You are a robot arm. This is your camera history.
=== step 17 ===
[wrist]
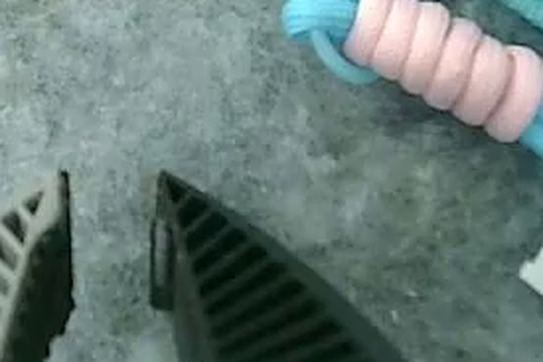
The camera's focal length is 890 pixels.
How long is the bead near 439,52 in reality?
3.2 cm
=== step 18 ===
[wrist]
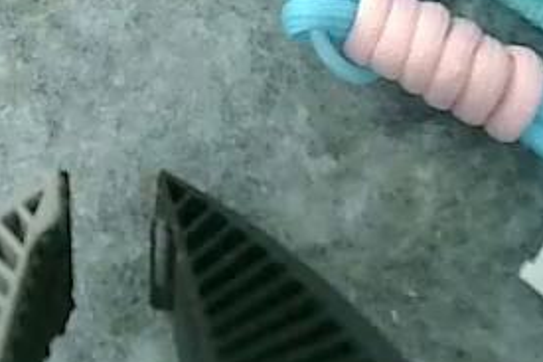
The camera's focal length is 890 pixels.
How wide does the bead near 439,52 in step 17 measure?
1.4 cm
